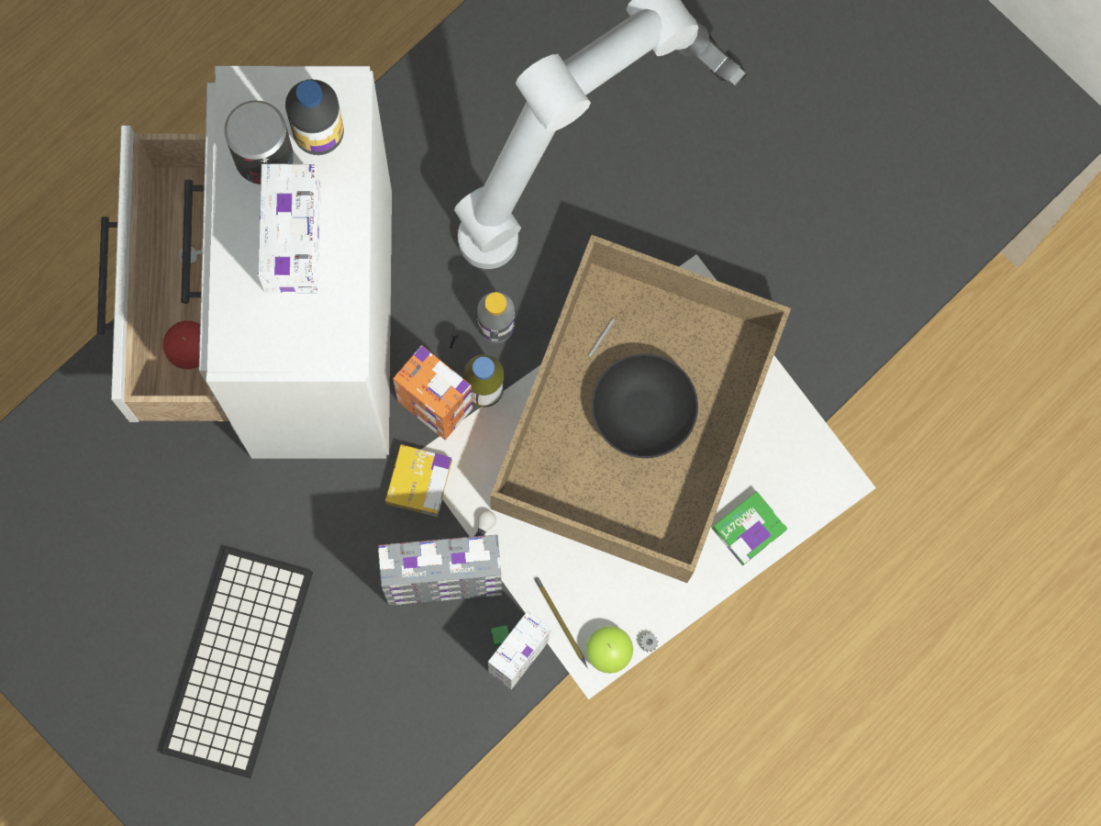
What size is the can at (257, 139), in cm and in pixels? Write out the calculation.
Physical size ≈ 8.0 cm
Edges: (244, 102), (267, 164)
Size in pixels = √((267 − 244)² + (164 − 102)²) = 66 px
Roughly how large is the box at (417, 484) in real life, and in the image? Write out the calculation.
Physical size ≈ 8.5 cm
Edges: (411, 509), (426, 452)
Size in pixels = √((426 − 411)² + (509 − 452)²) = 59 px
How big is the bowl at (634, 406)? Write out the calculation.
Physical size ≈ 15.1 cm
Edges: (592, 406), (697, 406)
Size in pixels = 697 − 592 = 105 px
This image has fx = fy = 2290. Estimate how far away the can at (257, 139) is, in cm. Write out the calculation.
Depth = focal length × physical size / size in pixels = 2290 × 8.0 / 66 = 277.6 cm
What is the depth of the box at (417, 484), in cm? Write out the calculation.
Depth = focal length × physical size / size in pixels = 2290 × 8.5 / 59 = 329.9 cm
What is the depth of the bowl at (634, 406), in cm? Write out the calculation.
Depth = focal length × physical size / size in pixels = 2290 × 15.1 / 105 = 329.3 cm
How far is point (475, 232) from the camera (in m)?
3.23
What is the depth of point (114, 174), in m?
4.16
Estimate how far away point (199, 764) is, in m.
3.20
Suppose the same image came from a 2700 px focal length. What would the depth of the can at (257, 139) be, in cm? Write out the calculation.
Depth = focal length × physical size / size in pixels = 2700 × 8.0 / 66 = 327.3 cm
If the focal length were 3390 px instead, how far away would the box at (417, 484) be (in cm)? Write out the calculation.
Depth = focal length × physical size / size in pixels = 3390 × 8.5 / 59 = 488.4 cm
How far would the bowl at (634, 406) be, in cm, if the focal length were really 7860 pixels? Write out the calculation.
Depth = focal length × physical size / size in pixels = 7860 × 15.1 / 105 = 1130.3 cm
